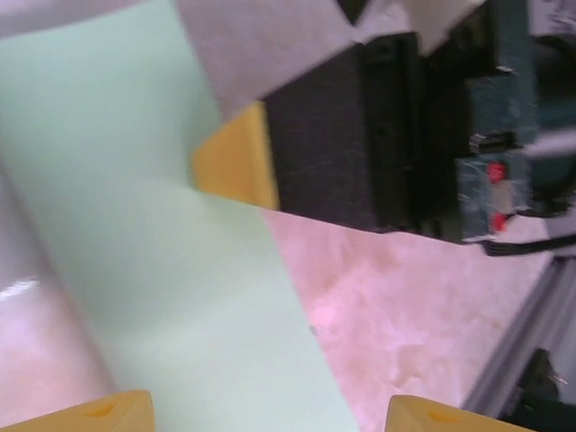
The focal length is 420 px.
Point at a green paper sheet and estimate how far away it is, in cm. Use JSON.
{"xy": [96, 109], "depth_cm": 16.3}
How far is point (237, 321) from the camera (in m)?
0.196
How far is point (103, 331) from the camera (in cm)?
17.0
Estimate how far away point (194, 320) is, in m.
0.184
